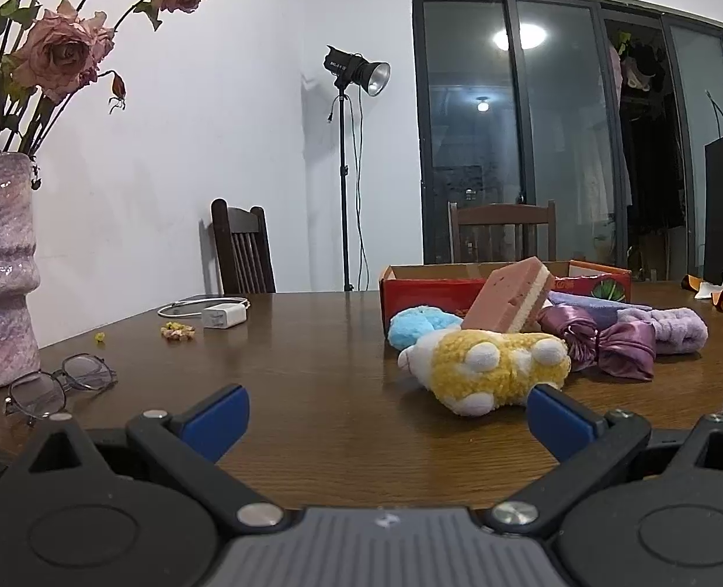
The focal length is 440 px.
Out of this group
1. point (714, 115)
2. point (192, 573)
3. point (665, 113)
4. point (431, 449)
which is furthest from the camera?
point (665, 113)

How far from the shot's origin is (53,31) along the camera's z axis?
9.24 inches

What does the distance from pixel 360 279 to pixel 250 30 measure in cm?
131.6

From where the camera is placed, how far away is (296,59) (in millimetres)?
1972

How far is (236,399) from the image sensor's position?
13.0cm

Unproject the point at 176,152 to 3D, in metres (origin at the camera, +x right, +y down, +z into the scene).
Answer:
(-0.437, -0.325, 0.923)

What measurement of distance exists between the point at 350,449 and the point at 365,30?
7.815ft

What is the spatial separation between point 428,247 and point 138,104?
179.1 cm

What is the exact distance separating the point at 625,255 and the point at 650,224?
0.921m

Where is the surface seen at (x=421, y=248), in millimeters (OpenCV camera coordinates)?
(306, -230, 2206)

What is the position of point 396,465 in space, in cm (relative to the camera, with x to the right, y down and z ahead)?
(1.9, 9.7, 23.4)

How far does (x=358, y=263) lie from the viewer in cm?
222.8

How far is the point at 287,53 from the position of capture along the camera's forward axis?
5.933 ft

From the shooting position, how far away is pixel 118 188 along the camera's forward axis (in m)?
0.709

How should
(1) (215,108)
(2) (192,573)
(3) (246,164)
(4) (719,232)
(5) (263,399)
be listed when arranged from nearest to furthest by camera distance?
(2) (192,573) < (5) (263,399) < (4) (719,232) < (1) (215,108) < (3) (246,164)

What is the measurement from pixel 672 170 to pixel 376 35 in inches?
95.50

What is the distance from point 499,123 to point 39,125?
2.298 m

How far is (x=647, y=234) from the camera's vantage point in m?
2.758

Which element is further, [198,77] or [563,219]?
[563,219]

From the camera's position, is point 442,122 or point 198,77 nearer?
point 198,77

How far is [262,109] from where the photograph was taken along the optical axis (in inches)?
59.50

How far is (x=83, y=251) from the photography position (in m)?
0.615

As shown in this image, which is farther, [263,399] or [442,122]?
[442,122]
